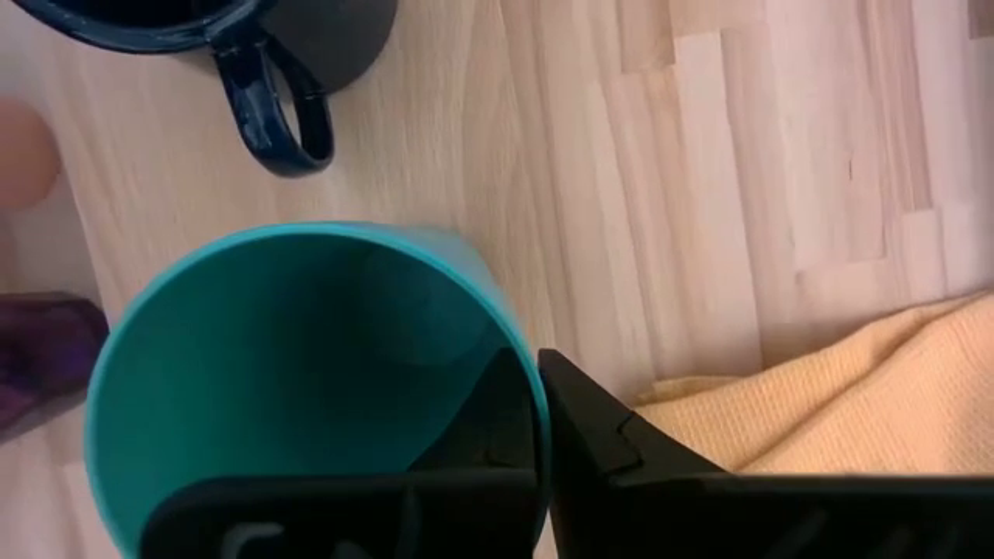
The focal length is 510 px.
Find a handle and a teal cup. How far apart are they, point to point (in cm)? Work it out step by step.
Handle: pixel (291, 157), depth ≈ 15.5 cm
Teal cup: pixel (298, 354), depth ≈ 15.0 cm
Gap across the image ≈ 6.0 cm
Depth gap = 15.5 − 15.0 = 0.5 cm
Distance = √(gap across the image² + depth gap²) = √(6.0² + 0.5²) = 6.0 cm
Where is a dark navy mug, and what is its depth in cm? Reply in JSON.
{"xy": [333, 31], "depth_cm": 16.6}
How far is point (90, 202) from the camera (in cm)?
22.8
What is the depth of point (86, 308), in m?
0.263
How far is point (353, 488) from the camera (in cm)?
3.5
